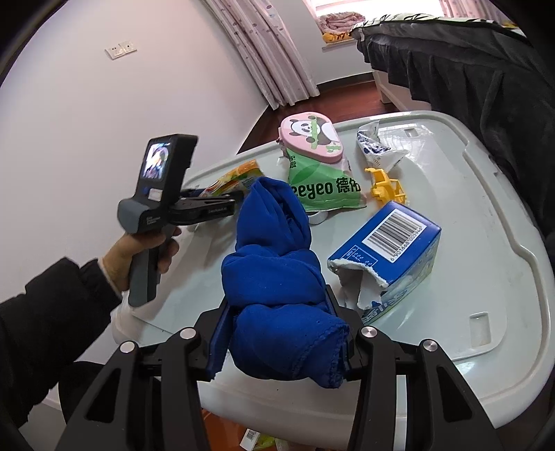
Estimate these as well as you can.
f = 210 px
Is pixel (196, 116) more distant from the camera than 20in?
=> yes
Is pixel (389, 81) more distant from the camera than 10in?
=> yes
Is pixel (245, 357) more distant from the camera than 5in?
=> no
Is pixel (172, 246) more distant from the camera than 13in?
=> no
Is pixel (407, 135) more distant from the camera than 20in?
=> no
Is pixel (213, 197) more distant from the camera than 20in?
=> no
